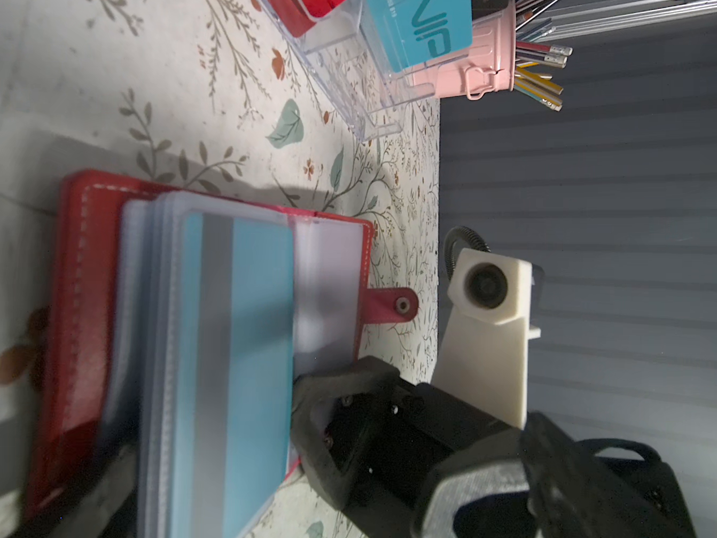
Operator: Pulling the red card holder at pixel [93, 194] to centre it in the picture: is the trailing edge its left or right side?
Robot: Left
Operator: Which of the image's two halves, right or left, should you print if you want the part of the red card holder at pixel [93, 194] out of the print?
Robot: Right
